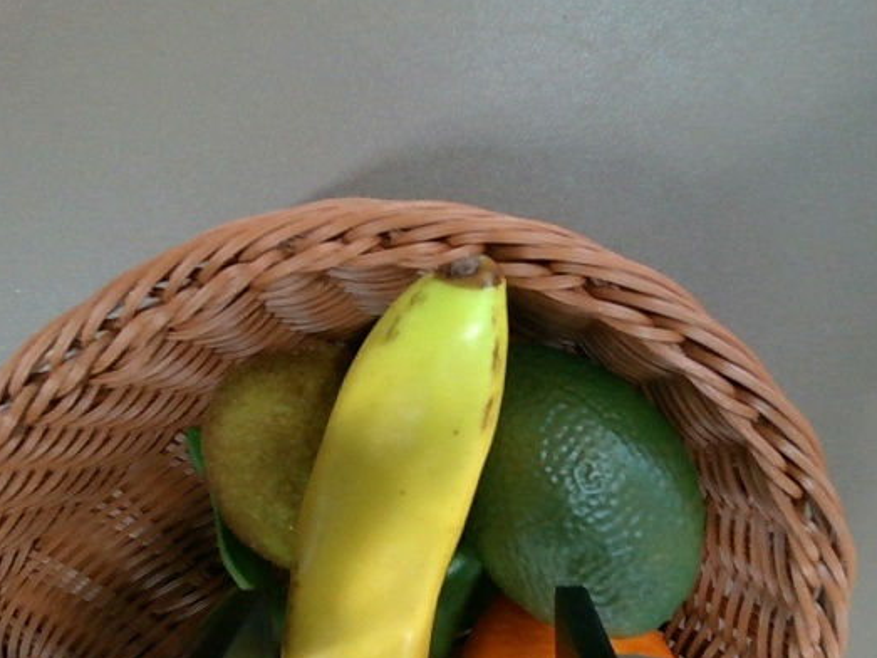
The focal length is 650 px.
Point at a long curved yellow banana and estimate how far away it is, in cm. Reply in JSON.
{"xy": [411, 423], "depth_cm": 13.1}
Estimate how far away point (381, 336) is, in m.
0.14
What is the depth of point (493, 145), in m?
0.20
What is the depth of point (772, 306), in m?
0.21
